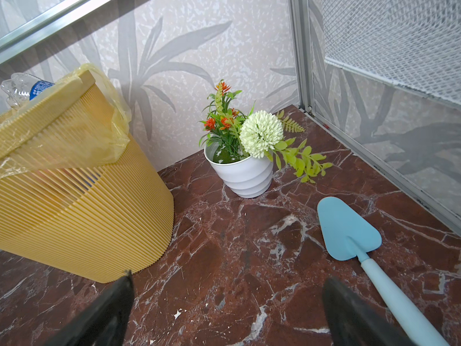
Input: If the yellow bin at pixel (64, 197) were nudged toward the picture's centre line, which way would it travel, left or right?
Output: right
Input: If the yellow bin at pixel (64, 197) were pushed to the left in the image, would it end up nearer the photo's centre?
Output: no
